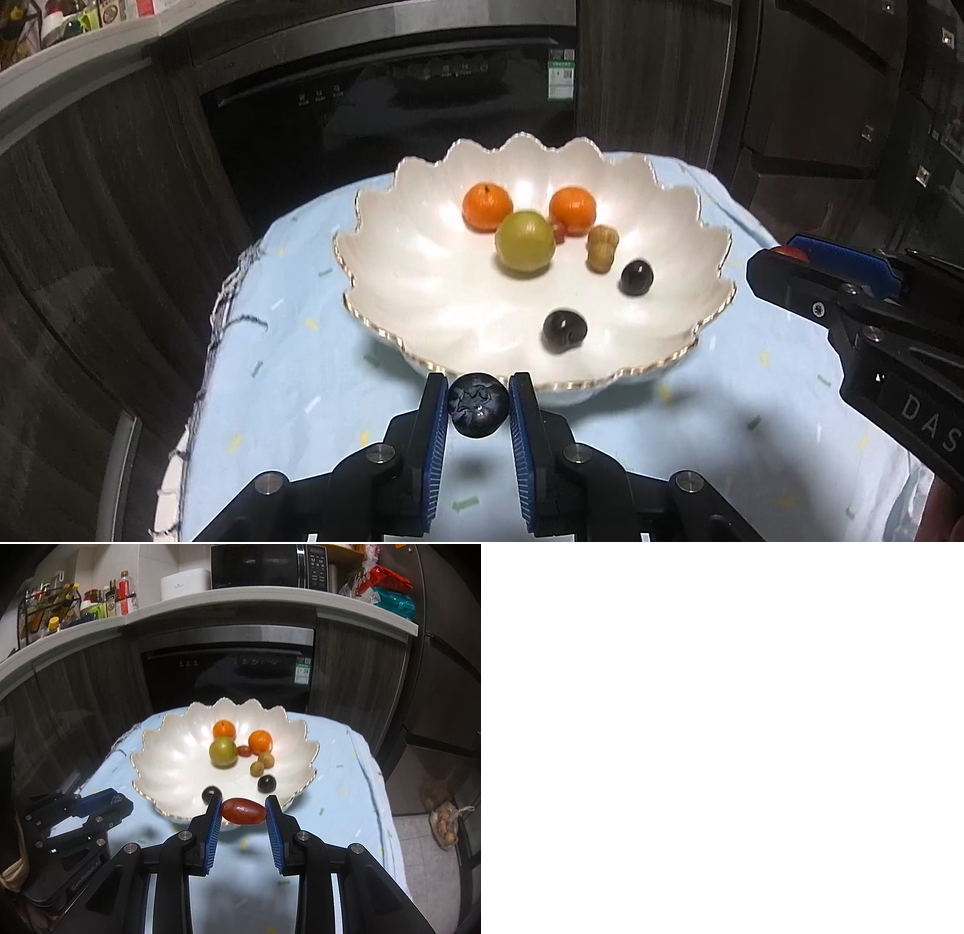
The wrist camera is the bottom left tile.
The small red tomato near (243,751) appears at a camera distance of 0.325 metres.
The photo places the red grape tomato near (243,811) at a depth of 0.111 metres.
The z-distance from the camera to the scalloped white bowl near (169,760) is 0.312 metres.
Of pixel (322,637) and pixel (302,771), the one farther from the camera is pixel (322,637).
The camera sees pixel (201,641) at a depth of 0.480 metres.
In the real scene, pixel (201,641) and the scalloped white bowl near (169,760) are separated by 0.391 metres, point to point.
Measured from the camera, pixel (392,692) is 0.438 metres away.
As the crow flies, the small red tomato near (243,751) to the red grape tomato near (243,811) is 0.217 metres.
